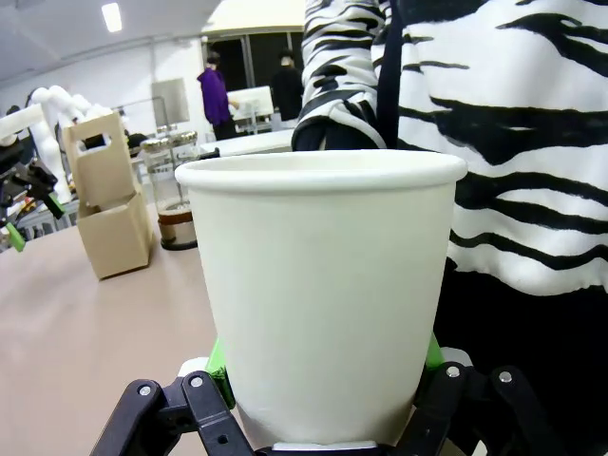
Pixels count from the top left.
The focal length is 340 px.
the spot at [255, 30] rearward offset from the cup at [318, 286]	550 cm
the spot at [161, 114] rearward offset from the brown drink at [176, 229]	496 cm
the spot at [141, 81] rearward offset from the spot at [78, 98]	323 cm
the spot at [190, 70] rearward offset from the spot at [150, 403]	541 cm
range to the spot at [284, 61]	380 cm
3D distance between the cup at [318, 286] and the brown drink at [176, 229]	47 cm
